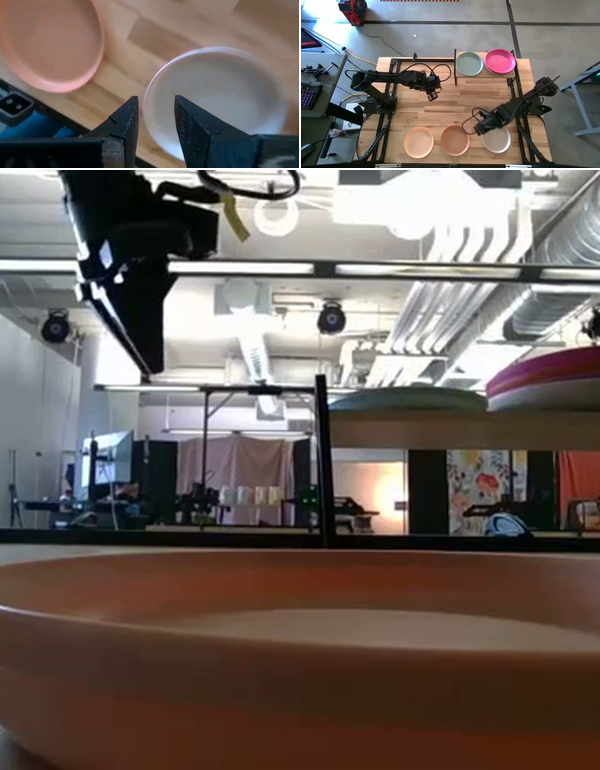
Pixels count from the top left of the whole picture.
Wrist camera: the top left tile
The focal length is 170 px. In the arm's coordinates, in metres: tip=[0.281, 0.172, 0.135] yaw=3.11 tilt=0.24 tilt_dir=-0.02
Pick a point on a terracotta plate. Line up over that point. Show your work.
Terracotta plate: pixel (43, 32)
Where the gripper would land: (172, 52)
Gap right in the picture ≈ -0.199 m
Gap up in the picture ≈ 0.025 m
Picture right, in the arm's axes = (cos(yaw), sin(yaw)) = (cos(3.11), sin(3.11)) = (-1.000, 0.032)
Picture up, in the arm's axes = (-sin(yaw), cos(yaw)) = (-0.032, -1.000)
Move = gap right × picture right + gap up × picture up = -0.199 × (-1.000, 0.032) + 0.025 × (-0.032, -1.000) = (0.198, -0.031) m
New position = tip + move = (0.281, 0.172) + (0.198, -0.031) = (0.479, 0.141) m
Distance to move = √(0.198² + (-0.031)²) = 0.200 m
Already lined up (within 0.02 m)? 0.200 ≥ 0.02, so no
